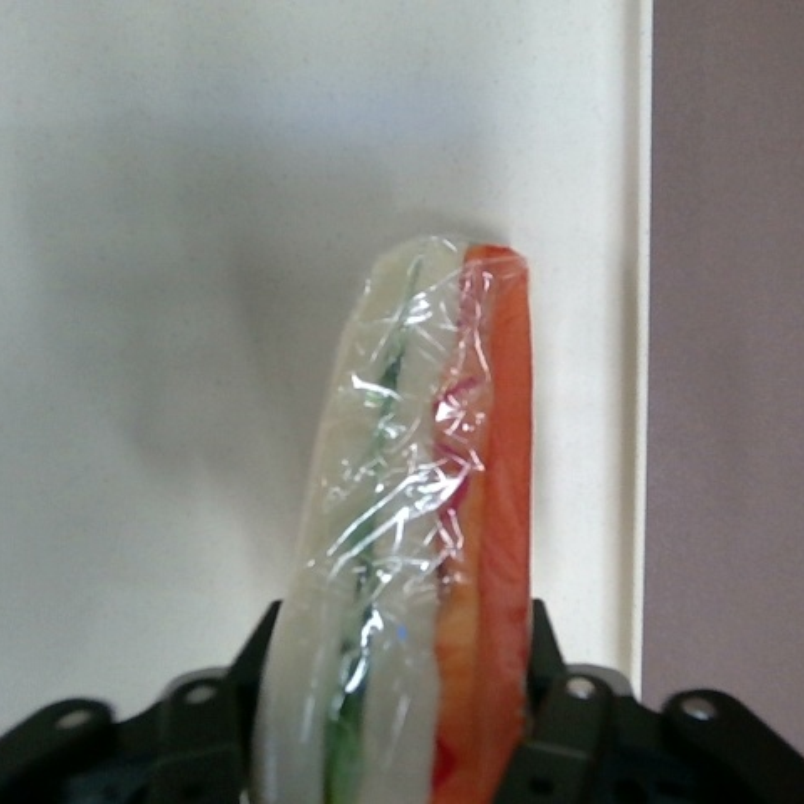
Operator: If the end effector travels 2 centimetres straight along where it's pointed, does it stop short of the tray at x=109, y=335? True or false?
Robot: True.
Operator: sideways + vertical offset from gripper axis to the wrapped wedge at x=422, y=486
Robot: 0.4 centimetres right, 4.0 centimetres up.
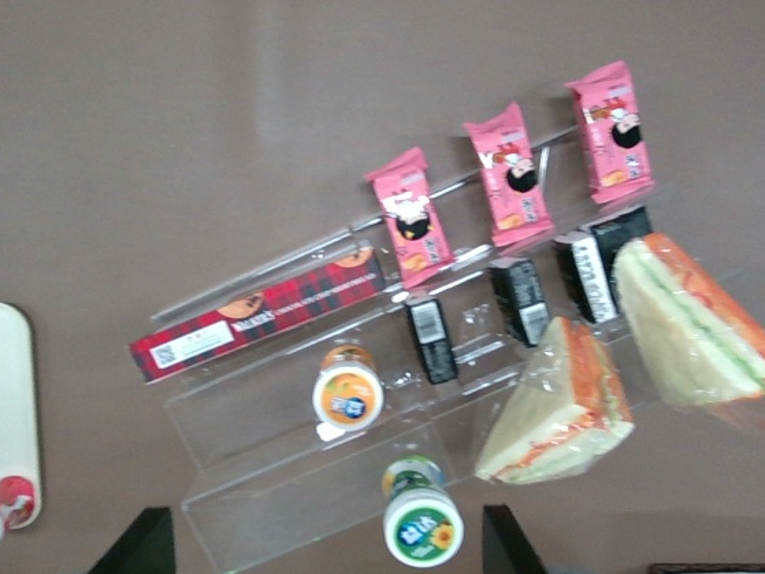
Operator: If the end effector travels 10 centimetres straight along where it's pointed, does it stop short of the sandwich at x=702, y=321? True or false?
Robot: True.
Operator: sideways + vertical offset from gripper axis to the sandwich at x=702, y=321
Robot: 24.6 centimetres right, 3.1 centimetres up.
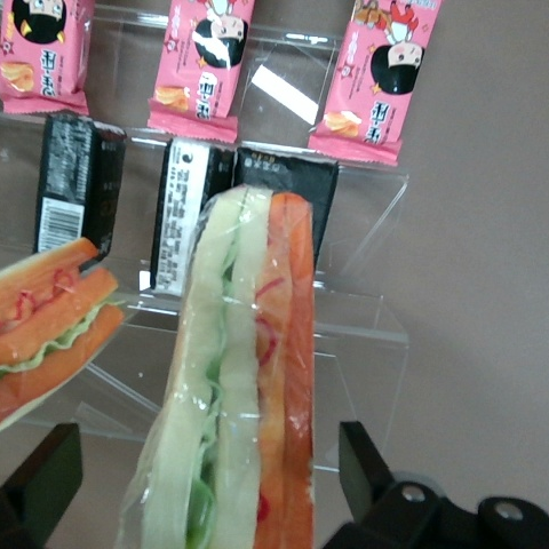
Operator: sideways + vertical offset from gripper axis to the sandwich at x=237, y=378
Robot: 0.8 centimetres right, 2.1 centimetres up.
